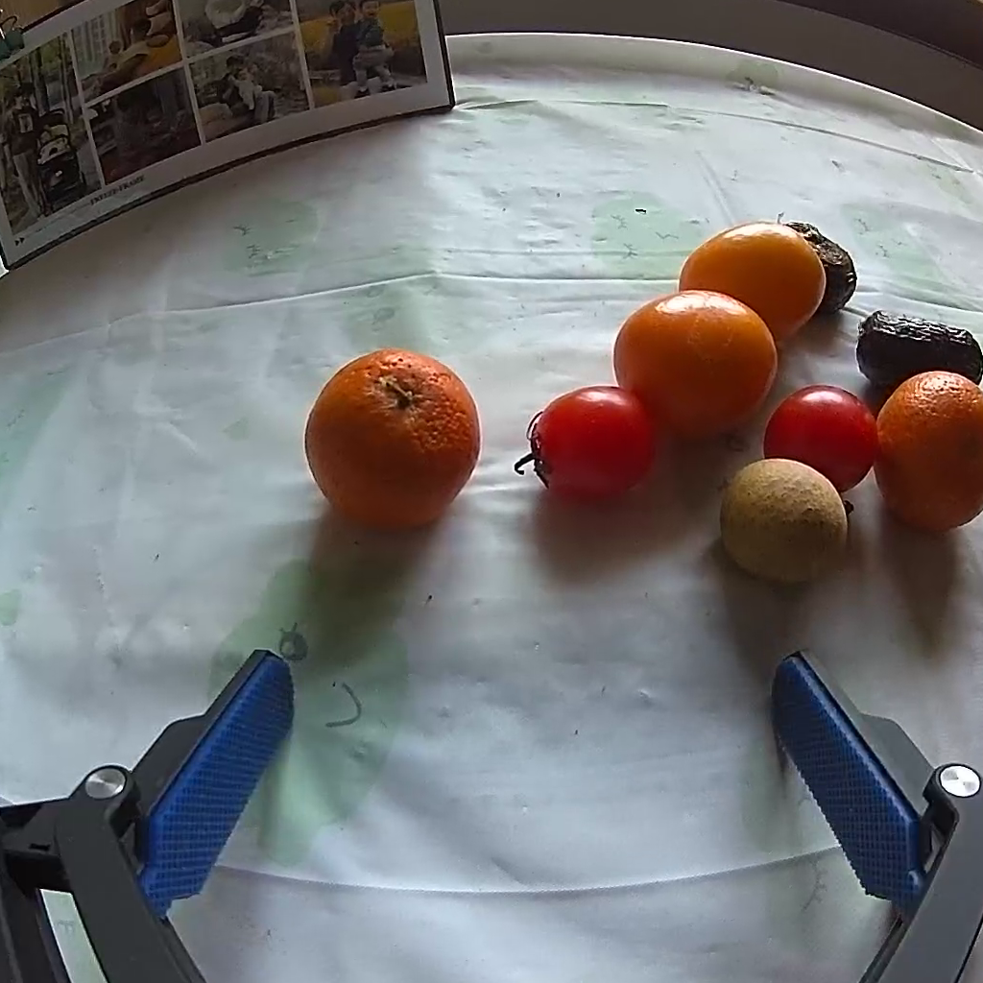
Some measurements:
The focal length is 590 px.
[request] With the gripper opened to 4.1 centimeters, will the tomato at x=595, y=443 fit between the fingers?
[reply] yes
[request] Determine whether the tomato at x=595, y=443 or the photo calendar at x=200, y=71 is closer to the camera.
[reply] the tomato
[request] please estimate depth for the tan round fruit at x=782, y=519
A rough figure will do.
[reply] 11 centimeters
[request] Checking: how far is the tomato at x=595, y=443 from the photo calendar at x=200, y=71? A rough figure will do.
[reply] 31 centimeters
